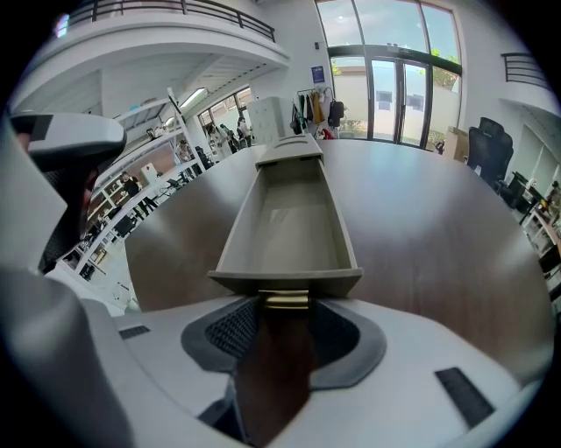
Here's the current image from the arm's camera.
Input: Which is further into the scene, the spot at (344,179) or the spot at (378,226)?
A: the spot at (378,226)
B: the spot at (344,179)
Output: B
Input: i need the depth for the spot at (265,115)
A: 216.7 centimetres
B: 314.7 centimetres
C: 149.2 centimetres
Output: B
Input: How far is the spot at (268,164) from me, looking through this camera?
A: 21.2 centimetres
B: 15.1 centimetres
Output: A
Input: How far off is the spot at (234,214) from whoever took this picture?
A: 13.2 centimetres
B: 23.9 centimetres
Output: B
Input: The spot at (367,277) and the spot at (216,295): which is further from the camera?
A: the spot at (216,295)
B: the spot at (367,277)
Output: A
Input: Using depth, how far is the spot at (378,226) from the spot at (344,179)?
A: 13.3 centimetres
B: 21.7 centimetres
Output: A
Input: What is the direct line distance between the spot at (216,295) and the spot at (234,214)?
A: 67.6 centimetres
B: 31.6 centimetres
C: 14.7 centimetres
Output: C
